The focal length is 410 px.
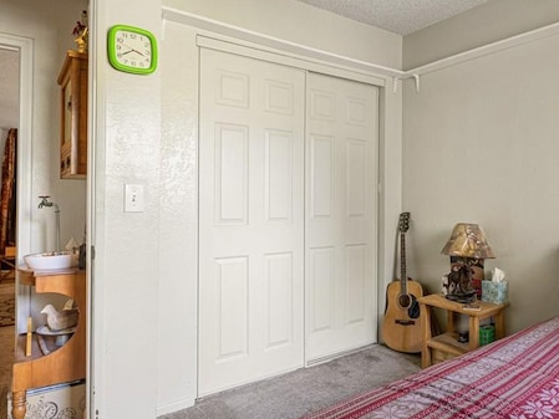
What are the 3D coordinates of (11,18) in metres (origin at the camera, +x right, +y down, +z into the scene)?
(-1.54, -1.11, 2.46)

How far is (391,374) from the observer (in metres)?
2.72

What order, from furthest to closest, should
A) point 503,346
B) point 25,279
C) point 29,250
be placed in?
1. point 29,250
2. point 25,279
3. point 503,346

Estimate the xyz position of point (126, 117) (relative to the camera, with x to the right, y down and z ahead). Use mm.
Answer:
(-661, -403, 1829)

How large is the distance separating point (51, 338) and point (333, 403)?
1578 millimetres

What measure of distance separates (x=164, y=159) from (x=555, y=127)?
2.26 m

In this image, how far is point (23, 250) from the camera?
8.21 feet

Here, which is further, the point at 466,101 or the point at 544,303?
the point at 466,101

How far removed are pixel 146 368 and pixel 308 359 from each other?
1319 millimetres

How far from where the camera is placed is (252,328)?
2687 mm

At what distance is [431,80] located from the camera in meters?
3.04

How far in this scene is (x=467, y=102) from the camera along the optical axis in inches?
109

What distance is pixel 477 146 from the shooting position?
2723 millimetres

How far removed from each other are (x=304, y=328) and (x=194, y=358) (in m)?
0.80

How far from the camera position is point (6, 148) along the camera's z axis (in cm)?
645

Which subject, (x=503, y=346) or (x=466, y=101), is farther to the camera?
(x=466, y=101)

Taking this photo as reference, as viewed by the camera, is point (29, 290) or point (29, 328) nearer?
point (29, 328)

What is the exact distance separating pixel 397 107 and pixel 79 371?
2794 mm

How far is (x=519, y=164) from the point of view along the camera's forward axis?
248 centimetres

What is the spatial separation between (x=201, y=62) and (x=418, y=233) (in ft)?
6.62

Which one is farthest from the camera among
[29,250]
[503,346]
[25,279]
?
[29,250]

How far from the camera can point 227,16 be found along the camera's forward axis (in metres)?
2.48

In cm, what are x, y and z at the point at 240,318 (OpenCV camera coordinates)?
(-24, 69, 264)
